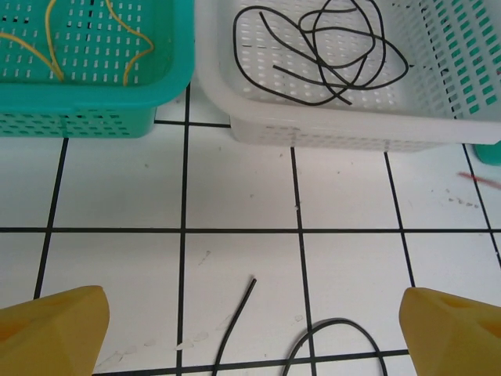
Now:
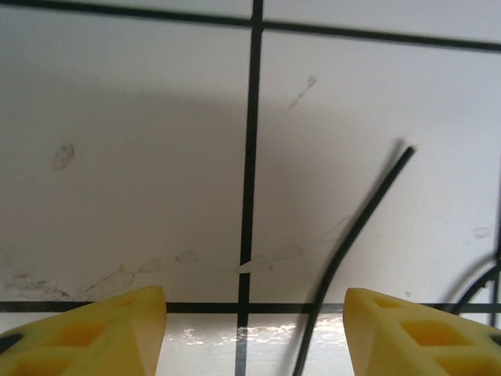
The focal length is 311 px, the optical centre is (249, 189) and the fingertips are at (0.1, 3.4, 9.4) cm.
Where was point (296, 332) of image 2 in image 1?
out of view
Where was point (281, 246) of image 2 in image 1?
[197, 333]
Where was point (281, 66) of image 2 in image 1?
[194, 247]
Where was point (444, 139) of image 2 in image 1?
[271, 273]
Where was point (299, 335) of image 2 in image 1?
out of view
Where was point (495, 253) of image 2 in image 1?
[307, 328]
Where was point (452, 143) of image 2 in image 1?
[275, 275]
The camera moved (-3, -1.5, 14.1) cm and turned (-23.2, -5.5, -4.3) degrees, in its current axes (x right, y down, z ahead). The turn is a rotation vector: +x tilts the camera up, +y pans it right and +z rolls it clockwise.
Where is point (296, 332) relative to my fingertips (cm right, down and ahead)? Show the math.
Same point in image 1: out of view, so can't triangulate
Depth: about 11.4 cm
Right of the camera = (x - centre x) * depth / focal length = (296 - 249) * 11.4 / 311 = 1.7 cm
Down from the camera = (y - centre y) * depth / focal length = (332 - 189) * 11.4 / 311 = 5.2 cm
From the fingertips = (right, down, depth) - fingertips = (1.7, 5.2, 11.4) - (0.1, 3.4, 9.4) = (1.6, 1.8, 2.0) cm
Between the fingers? no
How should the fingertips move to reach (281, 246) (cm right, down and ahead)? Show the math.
Same point in image 1: (197, 333)
Lens distortion: small
With the camera's turn undone = (197, 333) rotated by (23.2, 5.5, 4.3) degrees = (226, 194)
Disparity in x = 226 - 281 = -55 px
Pixels from centre = 226 - 249 = -23 px
Depth = (focal length * move right - pixels from centre * move ahead) / disparity = (311 * (-3) - (-23) * 14.1) / (-55) = (-933 - (-324.3)) / (-55) = -608.7 / (-55) = 11.1 cm
Right of the camera = (x - centre x) * depth / focal length = (281 - 249) * 11.1 / 311 = 1.1 cm
Down from the camera = (y - centre y) * depth / focal length = (246 - 189) * 11.1 / 311 = 2.0 cm
From the fingertips = (right, down, depth) - fingertips = (1.1, 2.0, 11.1) - (0.1, 3.4, 9.4) = (1.0, -1.4, 1.7) cm
Between the fingers? no
